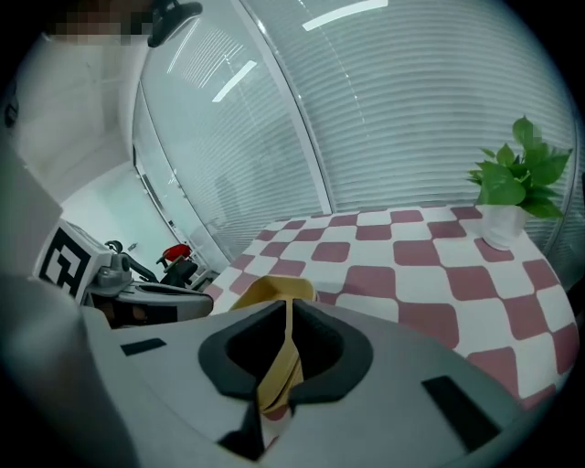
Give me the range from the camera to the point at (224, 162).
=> 23.1in
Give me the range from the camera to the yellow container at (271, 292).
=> 8.3in
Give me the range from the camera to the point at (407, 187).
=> 12.4in
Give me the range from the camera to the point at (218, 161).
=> 23.6in
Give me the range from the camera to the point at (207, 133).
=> 20.8in
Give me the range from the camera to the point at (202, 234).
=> 47.9in
